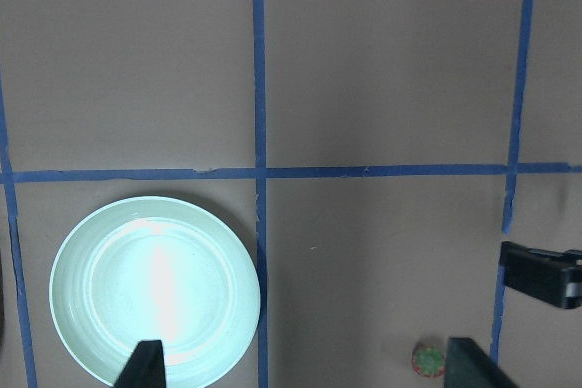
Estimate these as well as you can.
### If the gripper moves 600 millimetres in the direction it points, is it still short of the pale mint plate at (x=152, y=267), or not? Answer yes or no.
No.

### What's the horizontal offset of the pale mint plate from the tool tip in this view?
Left: 132 millimetres.

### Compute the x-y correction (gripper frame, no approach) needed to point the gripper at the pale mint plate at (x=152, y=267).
Left: 132 millimetres, down: 50 millimetres.

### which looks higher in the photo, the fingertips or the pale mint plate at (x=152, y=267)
The pale mint plate at (x=152, y=267).

